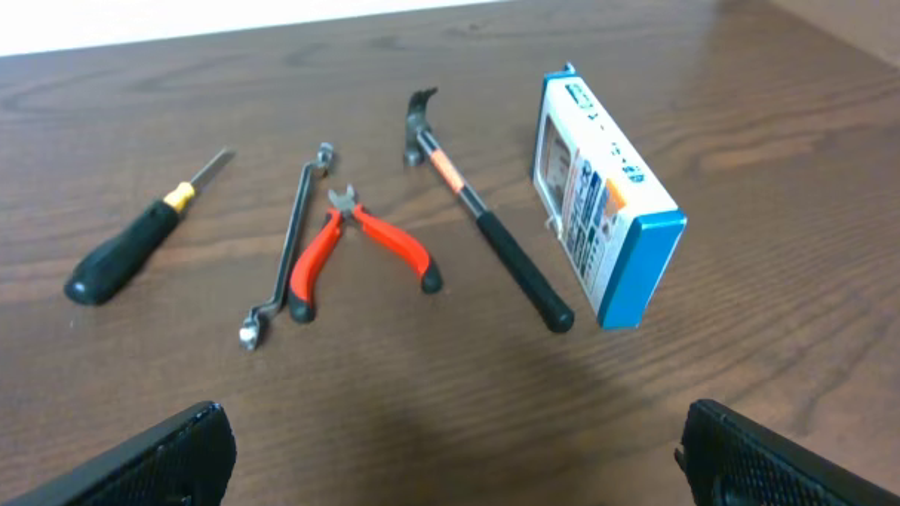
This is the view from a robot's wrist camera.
To slide the small box @ (619, 220) to the horizontal centre of the photo, which way should it move, left or right? Answer: left
If I poke the small box @ (619, 220) on its right side, will it slide toward the centre of the photo? Answer: yes
